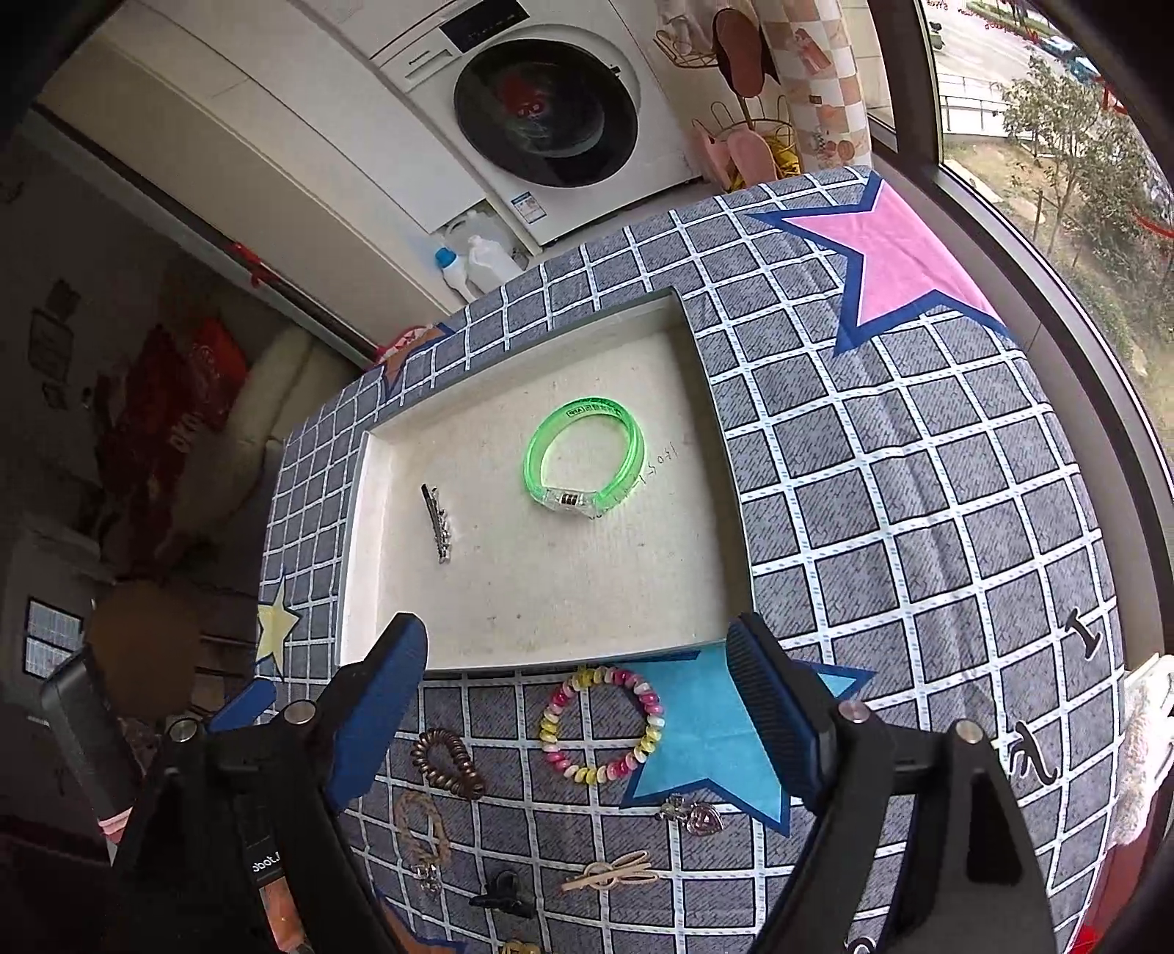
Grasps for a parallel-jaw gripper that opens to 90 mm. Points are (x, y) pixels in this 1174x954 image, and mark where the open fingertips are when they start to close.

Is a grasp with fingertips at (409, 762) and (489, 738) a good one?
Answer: Yes

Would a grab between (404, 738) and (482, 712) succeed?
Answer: No

